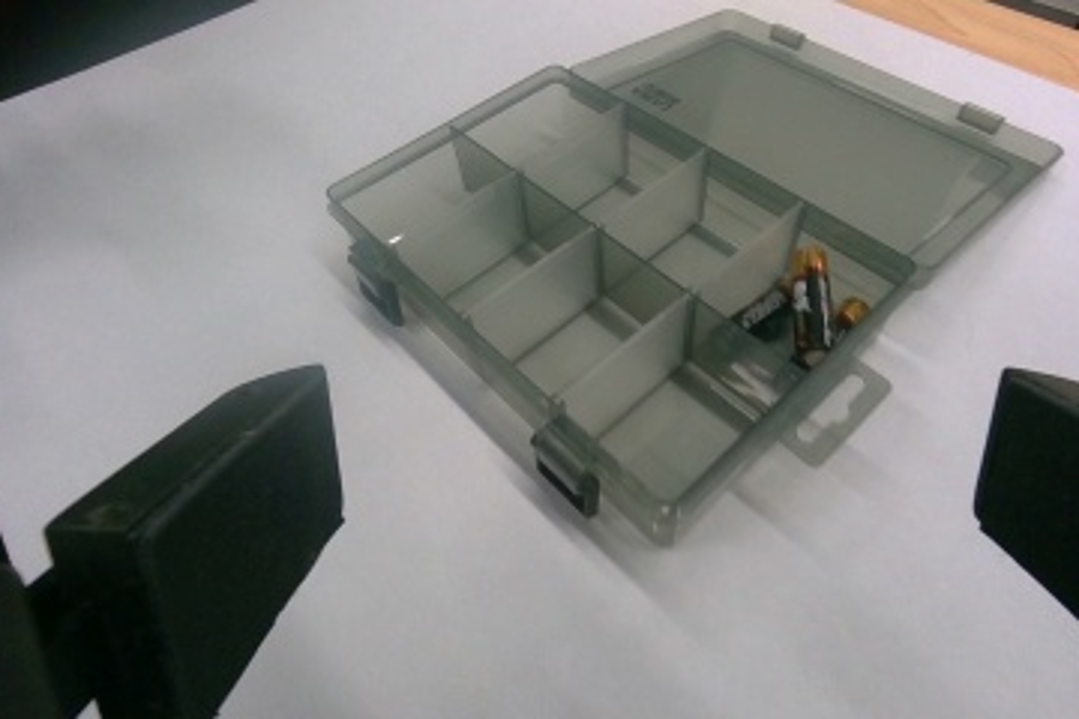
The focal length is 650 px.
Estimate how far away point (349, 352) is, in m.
0.27
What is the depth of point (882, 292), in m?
0.25
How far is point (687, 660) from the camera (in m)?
0.20
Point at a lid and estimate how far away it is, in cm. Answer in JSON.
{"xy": [909, 160], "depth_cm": 31.6}
